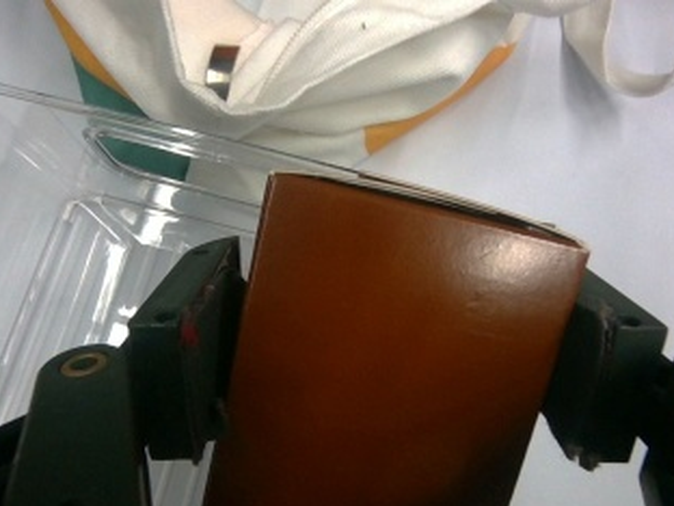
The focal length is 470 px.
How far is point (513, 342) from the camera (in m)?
0.078
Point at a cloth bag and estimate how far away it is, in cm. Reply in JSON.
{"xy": [305, 78], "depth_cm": 12.2}
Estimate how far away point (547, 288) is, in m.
0.077
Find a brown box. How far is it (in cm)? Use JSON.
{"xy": [415, 286], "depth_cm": 7.7}
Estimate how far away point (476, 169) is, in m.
0.210
